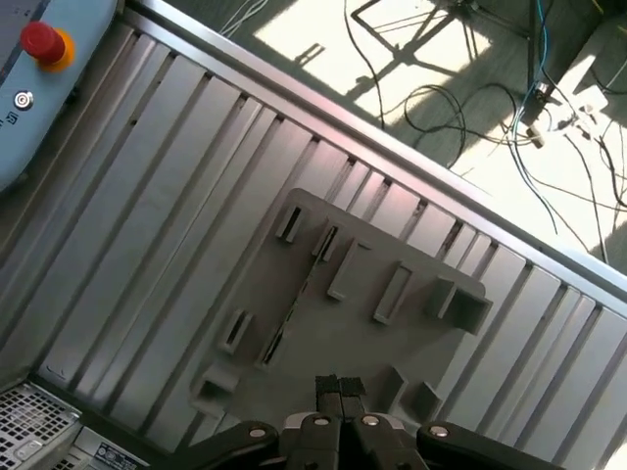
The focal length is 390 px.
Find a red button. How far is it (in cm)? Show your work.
Pixel: (42, 43)
Edge pixels: (31, 56), (54, 29)
Span in the image = sqrt((54 - 31)**2 + (56 - 29)**2) = 35 px
True span ~ 2.8 cm
Distance from the camera = focal length * true span / span in the image = 390 * 2.8 / 35 = 31.2 cm
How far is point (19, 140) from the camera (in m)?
0.324
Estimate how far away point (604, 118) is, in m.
1.207
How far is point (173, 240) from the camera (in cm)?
36.4
